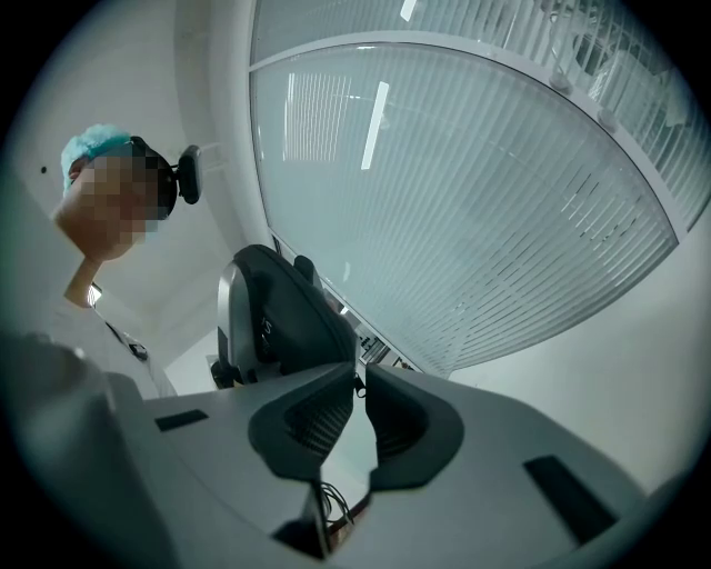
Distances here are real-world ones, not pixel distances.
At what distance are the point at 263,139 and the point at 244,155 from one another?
13.35 inches

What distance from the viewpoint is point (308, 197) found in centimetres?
70.8

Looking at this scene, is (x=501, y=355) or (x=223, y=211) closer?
(x=501, y=355)

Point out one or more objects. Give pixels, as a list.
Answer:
- case [282, 318]

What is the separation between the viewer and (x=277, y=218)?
1.071m

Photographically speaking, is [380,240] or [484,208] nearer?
[484,208]

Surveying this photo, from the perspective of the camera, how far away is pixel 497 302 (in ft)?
1.239

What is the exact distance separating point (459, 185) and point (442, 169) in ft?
0.168

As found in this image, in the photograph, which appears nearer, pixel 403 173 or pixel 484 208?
pixel 484 208

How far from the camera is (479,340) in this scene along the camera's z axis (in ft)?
1.580

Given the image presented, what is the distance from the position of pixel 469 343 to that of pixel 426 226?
0.449 meters

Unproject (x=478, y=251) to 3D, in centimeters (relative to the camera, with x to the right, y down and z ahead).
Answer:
(29.9, -7.3, 35.7)

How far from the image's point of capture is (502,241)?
30.1cm

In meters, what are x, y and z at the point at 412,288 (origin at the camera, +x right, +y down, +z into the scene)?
(0.202, 0.026, 0.584)

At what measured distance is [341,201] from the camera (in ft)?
1.932

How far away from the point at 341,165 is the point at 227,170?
1.712 meters

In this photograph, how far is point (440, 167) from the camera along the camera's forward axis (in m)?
0.312

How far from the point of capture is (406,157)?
349 mm
